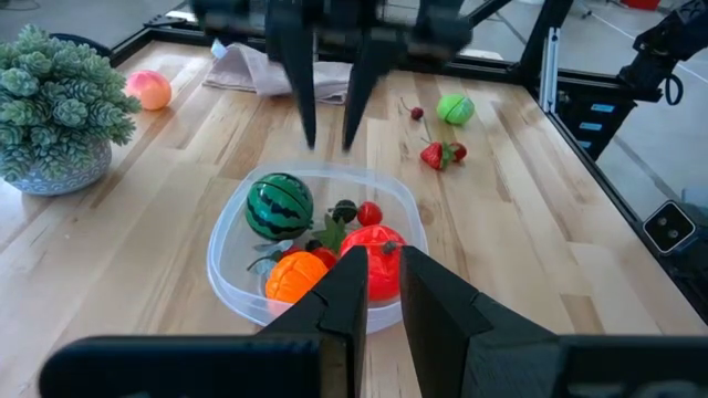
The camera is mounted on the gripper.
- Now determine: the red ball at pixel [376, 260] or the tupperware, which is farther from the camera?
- the tupperware
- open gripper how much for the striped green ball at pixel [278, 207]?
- 2.3 in
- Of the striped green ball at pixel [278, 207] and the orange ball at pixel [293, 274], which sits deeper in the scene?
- the striped green ball
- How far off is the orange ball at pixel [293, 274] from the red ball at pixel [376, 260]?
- 2.5 in
